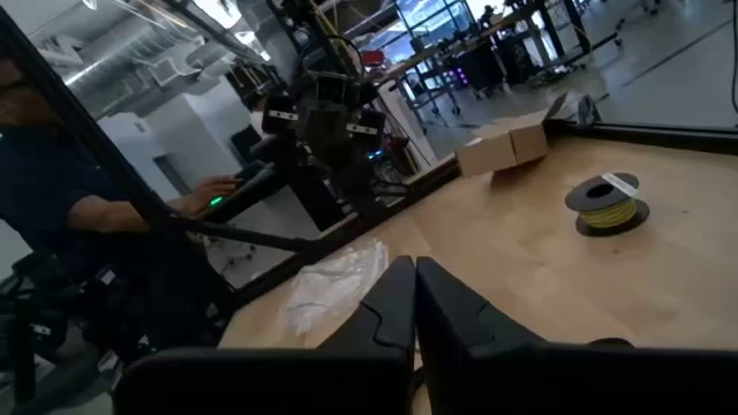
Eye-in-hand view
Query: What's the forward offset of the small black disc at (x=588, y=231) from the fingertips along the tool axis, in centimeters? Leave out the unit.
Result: 25.8
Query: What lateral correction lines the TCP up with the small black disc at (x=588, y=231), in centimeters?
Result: right: 21.4
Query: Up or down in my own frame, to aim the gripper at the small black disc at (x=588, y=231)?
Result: down
